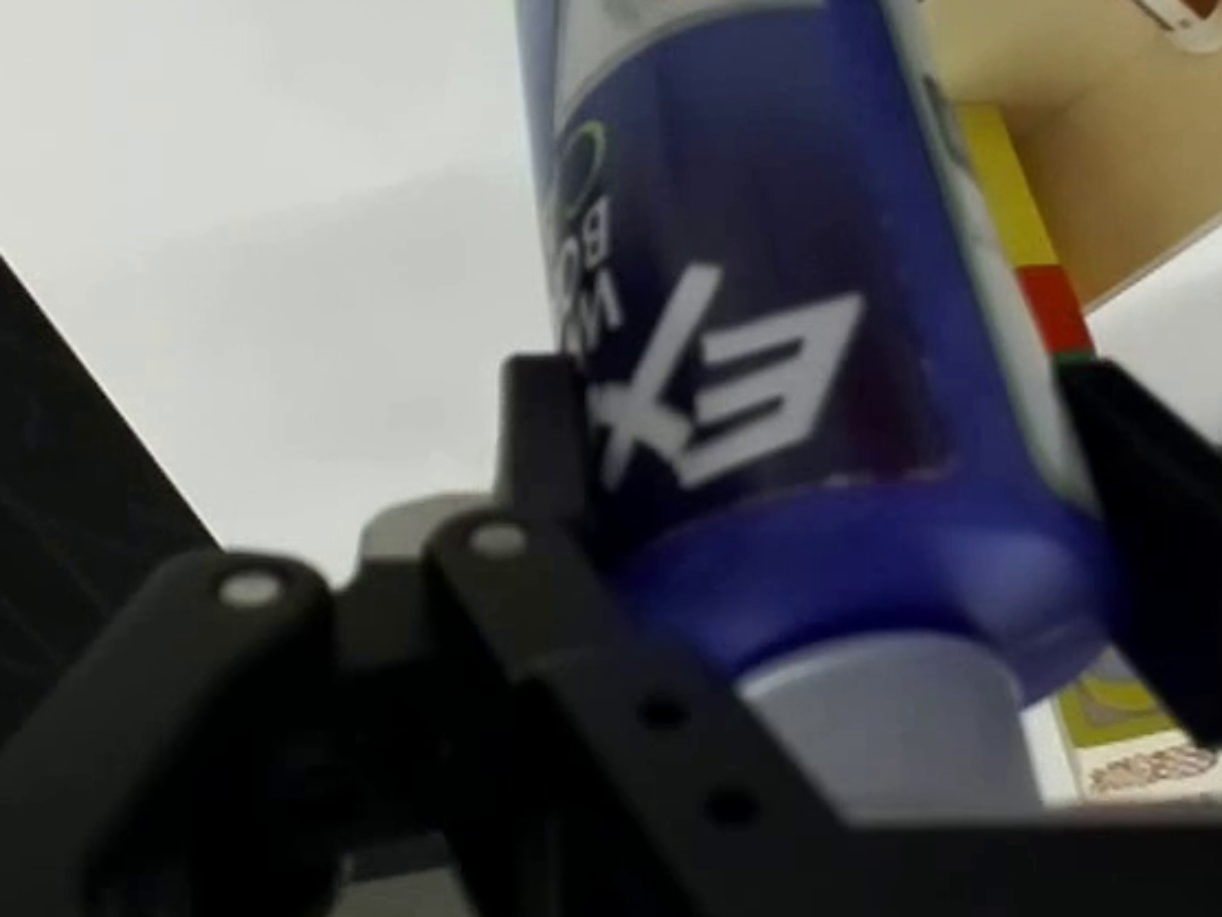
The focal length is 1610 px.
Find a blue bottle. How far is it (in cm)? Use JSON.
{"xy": [840, 491], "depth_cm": 13.3}
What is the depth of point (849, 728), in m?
0.132
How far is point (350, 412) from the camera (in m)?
0.502
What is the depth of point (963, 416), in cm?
13.7
